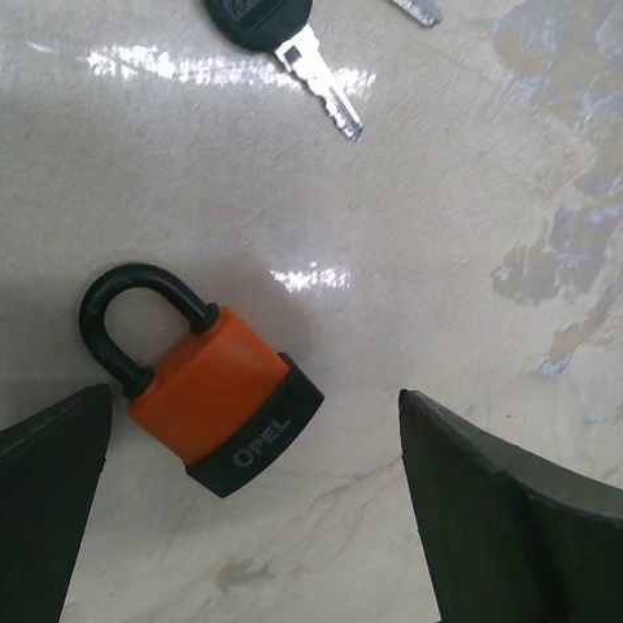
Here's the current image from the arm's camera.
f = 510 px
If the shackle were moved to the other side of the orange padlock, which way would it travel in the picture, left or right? right
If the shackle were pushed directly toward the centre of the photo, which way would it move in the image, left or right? right
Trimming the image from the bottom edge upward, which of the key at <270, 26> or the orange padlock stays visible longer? the key
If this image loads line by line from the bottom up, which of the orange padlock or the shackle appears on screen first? the orange padlock
